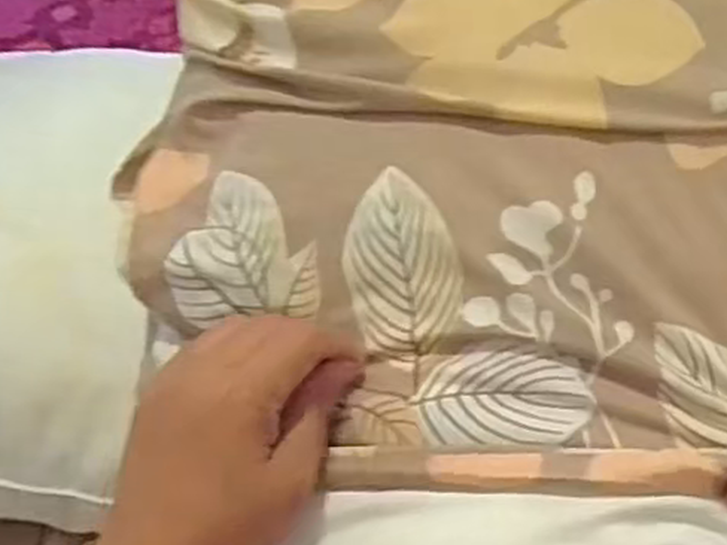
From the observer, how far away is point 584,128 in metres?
0.414

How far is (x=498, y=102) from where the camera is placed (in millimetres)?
421

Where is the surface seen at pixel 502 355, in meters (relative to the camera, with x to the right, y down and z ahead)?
(0.061, 0.036, 0.399)

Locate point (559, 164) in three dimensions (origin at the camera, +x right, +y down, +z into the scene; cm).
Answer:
(8.9, -4.9, 41.1)

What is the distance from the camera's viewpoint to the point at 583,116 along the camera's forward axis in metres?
0.415

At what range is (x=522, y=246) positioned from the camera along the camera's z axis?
0.400 metres

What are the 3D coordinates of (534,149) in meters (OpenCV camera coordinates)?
(0.078, -0.056, 0.415)

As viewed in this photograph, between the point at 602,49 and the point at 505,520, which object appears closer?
the point at 505,520

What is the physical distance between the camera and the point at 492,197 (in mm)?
409

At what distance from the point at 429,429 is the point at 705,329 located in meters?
0.129

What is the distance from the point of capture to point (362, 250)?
42.2 cm

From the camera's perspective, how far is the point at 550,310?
391 mm

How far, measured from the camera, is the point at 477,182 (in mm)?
413

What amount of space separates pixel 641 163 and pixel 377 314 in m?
0.138

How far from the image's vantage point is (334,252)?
0.430m

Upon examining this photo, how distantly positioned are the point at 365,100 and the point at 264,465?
0.559ft

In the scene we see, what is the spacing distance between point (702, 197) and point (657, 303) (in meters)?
0.055

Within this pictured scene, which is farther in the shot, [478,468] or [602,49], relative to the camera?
[602,49]

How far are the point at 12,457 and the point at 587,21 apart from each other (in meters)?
0.392

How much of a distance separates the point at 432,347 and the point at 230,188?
0.126 meters
